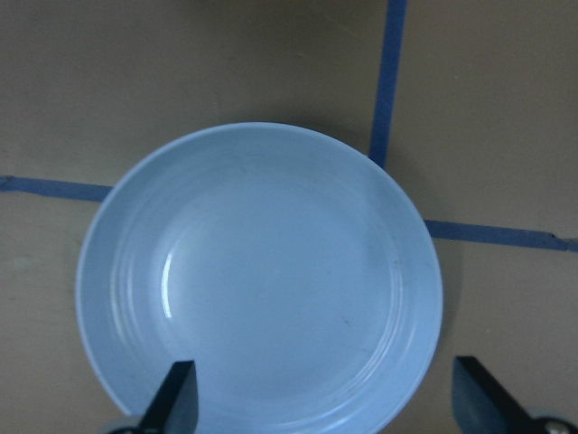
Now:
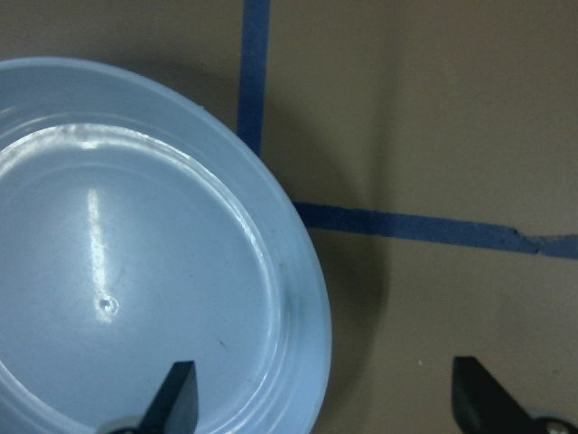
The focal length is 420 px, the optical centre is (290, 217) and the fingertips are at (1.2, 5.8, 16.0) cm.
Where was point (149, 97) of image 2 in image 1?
[319, 148]
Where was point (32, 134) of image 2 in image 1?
[219, 172]
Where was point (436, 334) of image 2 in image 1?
[498, 310]
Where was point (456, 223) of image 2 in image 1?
[513, 231]
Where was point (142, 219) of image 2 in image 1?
[295, 230]
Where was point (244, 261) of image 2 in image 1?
[369, 261]
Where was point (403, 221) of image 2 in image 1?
[477, 230]
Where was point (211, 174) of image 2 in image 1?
[352, 200]
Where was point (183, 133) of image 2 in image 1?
[336, 172]
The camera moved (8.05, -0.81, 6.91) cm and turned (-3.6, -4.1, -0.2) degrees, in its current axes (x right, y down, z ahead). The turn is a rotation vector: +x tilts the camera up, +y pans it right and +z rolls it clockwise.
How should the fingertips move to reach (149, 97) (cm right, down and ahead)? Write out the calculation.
Same point in image 1: (319, 148)
Lens distortion: small
Corrected for the turn = (319, 148) rotated by (3.6, 4.1, 0.2) degrees = (350, 120)
Disparity in x = 350 - 149 = 201 px
Pixels from centre = 350 - 290 = 60 px
Depth = (focal length * move right - pixels from centre * move ahead) / disparity = (420 * 8.05 - 60 * 6.91) / 201 = (3381 - 414.6) / 201 = 2966.4 / 201 = 14.8 cm
Right of the camera = (x - centre x) * depth / focal length = (149 - 290) * 14.8 / 420 = -5.0 cm
Down from the camera = (y - centre y) * depth / focal length = (97 - 217) * 14.8 / 420 = -4.2 cm
From the fingertips = (right, down, depth) - fingertips = (-5.0, -4.2, 14.8) - (1.2, 5.8, 16.0) = (-6.2, -10.0, -1.2) cm
Between the fingers? no
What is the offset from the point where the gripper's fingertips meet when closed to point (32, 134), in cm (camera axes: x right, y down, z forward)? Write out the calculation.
Same point in image 1: (219, 172)
Lens distortion: small
Corrected for the turn = (219, 172) rotated by (3.6, 4.1, 0.2) degrees = (249, 145)
Disparity in x = 249 - 32 = 217 px
Pixels from centre = 249 - 290 = -41 px
Depth = (focal length * move right - pixels from centre * move ahead) / disparity = (420 * 8.05 - (-41) * 6.91) / 217 = (3381 - (-283.31)) / 217 = 3664.31 / 217 = 16.9 cm
Right of the camera = (x - centre x) * depth / focal length = (32 - 290) * 16.9 / 420 = -10.4 cm
Down from the camera = (y - centre y) * depth / focal length = (134 - 217) * 16.9 / 420 = -3.3 cm
From the fingertips = (right, down, depth) - fingertips = (-10.4, -3.3, 16.9) - (1.2, 5.8, 16.0) = (-11.6, -9.1, 0.9) cm
Between the fingers? no
